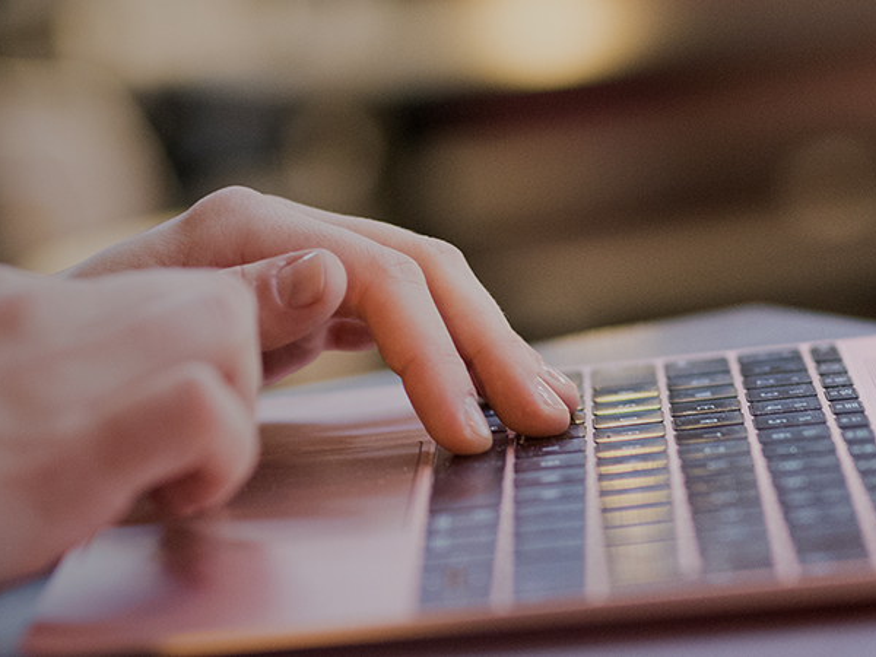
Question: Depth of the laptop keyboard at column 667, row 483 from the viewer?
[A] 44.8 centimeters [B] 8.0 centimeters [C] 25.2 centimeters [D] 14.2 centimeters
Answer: A

